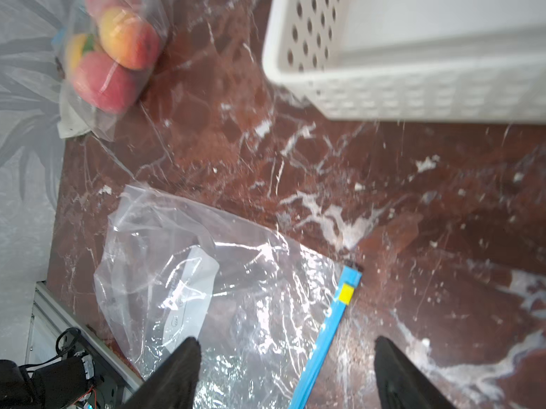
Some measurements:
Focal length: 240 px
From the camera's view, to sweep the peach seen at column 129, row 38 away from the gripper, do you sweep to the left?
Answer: yes
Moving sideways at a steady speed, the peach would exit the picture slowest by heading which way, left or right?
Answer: right
